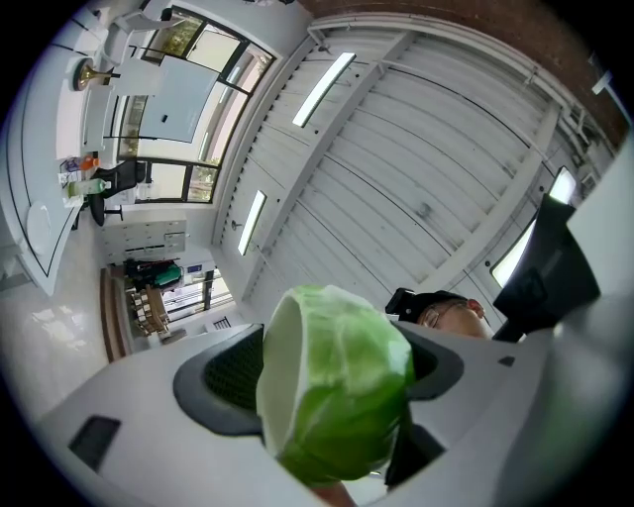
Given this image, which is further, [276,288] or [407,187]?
[276,288]

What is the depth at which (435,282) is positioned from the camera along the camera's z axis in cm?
122.2

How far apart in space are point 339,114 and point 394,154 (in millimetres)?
789

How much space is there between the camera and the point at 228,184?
2854 millimetres

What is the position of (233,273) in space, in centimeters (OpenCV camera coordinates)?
(-218.9, 52.6, 349.9)

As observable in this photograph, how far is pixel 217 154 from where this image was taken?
251.4cm

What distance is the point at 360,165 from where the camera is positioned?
4.960 ft

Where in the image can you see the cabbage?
(337, 396)

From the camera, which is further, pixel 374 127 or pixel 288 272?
pixel 288 272

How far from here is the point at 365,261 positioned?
5.478 ft

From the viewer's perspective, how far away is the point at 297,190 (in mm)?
1924

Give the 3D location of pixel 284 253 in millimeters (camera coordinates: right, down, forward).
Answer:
(-551, -4, 2360)

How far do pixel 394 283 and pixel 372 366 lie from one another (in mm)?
1682

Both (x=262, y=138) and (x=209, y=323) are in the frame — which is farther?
(x=209, y=323)

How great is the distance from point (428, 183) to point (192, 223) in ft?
14.440

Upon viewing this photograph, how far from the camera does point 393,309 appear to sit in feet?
1.256

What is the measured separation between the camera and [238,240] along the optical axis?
10.412 feet

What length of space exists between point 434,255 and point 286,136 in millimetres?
2624
